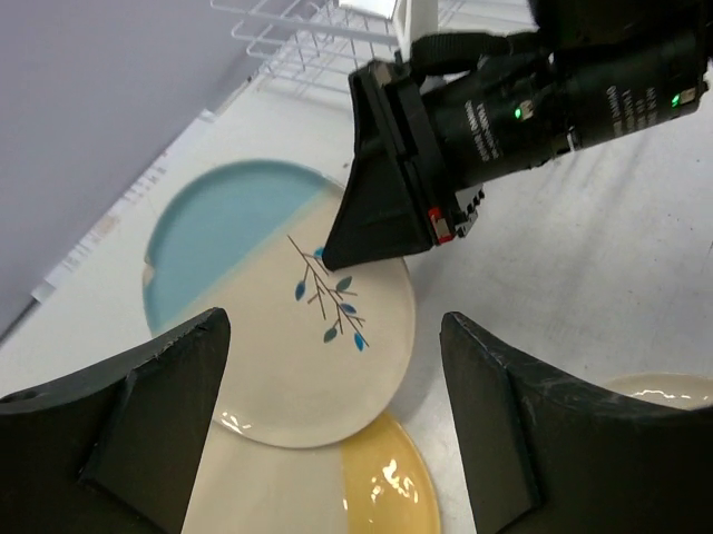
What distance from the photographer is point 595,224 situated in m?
0.364

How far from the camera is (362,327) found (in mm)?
289

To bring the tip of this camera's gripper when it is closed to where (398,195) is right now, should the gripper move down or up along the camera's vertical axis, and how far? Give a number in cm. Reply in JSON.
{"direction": "up", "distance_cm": 5.8}

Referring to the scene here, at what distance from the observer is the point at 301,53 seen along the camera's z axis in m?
0.596

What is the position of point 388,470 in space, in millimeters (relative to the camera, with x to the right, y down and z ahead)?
(28, 141, 308)

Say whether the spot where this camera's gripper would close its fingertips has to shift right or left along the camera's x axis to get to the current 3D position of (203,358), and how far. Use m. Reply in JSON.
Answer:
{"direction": "left", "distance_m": 0.036}

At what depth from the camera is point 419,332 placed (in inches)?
14.07

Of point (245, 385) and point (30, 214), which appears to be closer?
point (245, 385)

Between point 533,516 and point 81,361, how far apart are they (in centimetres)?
46.7

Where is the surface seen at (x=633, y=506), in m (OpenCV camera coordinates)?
(0.035, 0.029, 0.053)

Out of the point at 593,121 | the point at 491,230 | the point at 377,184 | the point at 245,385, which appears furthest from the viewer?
the point at 491,230

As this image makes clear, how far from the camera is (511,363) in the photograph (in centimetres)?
9.4

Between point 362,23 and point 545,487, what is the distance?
2.095ft

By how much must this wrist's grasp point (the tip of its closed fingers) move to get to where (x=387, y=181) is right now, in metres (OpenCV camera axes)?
(0.027, -0.066, 0.091)

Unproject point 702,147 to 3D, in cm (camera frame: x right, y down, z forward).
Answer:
(30.6, -10.7, 37.3)

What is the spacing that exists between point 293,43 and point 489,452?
2.093 ft

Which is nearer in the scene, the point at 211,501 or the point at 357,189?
the point at 357,189

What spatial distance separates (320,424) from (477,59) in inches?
9.86

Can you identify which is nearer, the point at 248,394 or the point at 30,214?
the point at 248,394

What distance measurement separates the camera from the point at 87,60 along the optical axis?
1.545 ft

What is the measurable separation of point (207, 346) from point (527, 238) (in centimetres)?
31.7

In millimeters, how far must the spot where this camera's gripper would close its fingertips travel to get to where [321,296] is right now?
145

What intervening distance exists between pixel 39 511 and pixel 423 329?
31.2 centimetres

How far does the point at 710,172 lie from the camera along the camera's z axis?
36.0 cm

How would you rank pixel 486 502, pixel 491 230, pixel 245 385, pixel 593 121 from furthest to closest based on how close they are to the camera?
pixel 491 230 > pixel 245 385 > pixel 593 121 > pixel 486 502

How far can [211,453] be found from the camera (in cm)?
35.1

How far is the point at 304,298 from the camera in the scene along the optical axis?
0.298 m
